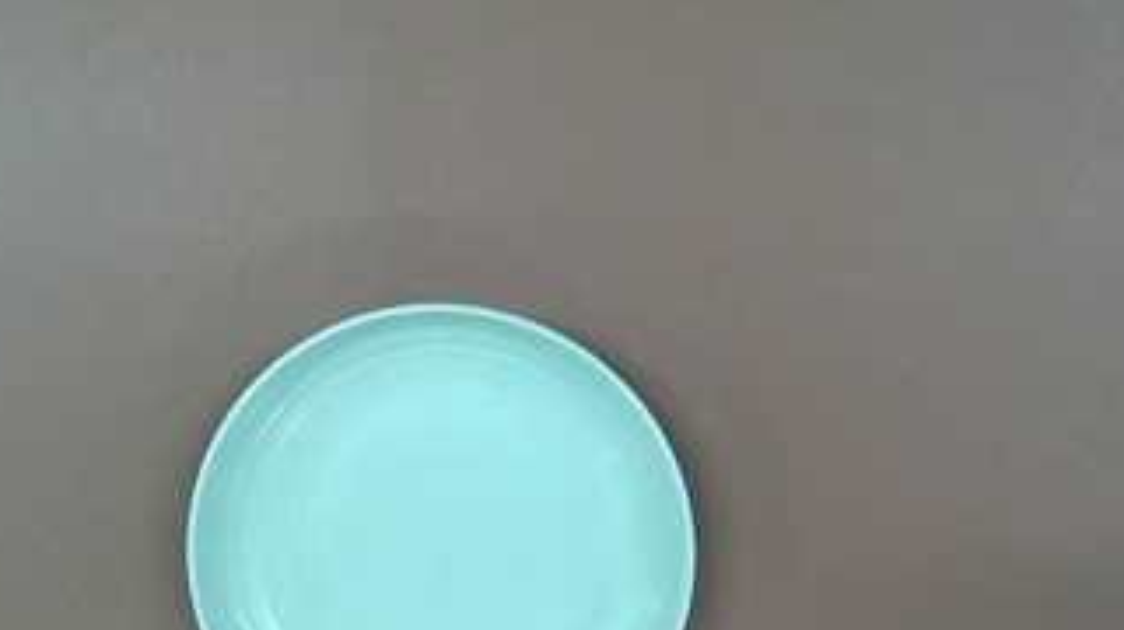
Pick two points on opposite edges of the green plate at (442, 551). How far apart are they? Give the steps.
Real size ≈ 20.1 cm
Opposite edges: (187, 554), (698, 554)
Size in the image = 698 − 187 = 511 px
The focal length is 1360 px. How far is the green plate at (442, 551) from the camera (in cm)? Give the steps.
Depth = focal length × real size / size in the image = 1360 × 20.1 / 511 = 53.5 cm
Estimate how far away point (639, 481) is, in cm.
53.7
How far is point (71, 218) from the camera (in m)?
0.55
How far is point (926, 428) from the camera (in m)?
0.55
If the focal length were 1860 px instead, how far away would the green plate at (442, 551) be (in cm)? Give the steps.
Depth = focal length × real size / size in the image = 1860 × 20.1 / 511 = 73.2 cm
